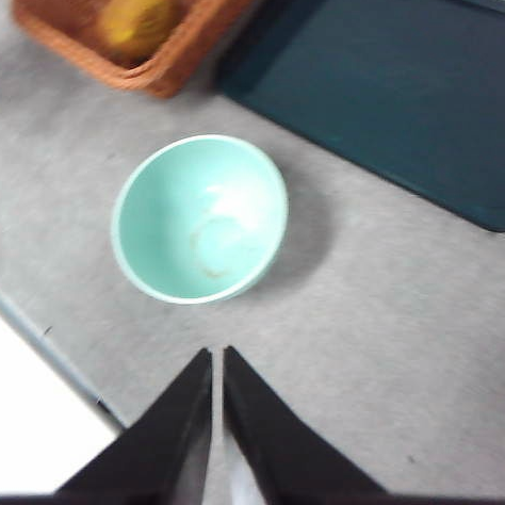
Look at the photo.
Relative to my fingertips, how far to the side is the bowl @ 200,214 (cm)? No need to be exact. Just about 1 cm left.
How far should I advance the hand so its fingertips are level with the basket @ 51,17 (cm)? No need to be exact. Close to 40 cm.
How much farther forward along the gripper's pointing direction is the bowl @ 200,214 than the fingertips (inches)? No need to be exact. Roughly 10 in ahead of the tips.
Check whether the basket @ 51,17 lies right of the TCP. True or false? False.
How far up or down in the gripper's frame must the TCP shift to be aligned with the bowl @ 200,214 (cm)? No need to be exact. Move 4 cm down.
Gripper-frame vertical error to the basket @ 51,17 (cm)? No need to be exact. Move the gripper 11 cm up.
